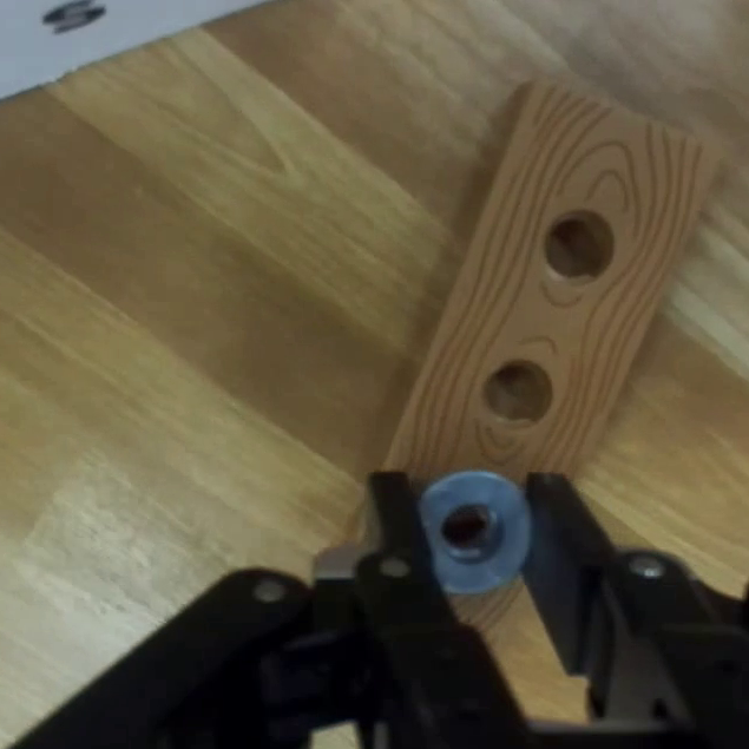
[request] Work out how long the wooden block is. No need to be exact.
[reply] About 7 centimeters.
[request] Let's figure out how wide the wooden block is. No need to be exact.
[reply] About 4 centimeters.
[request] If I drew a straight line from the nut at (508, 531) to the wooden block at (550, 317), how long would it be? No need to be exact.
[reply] About 4 centimeters.
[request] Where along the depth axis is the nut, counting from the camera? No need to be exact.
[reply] About 17 centimeters.
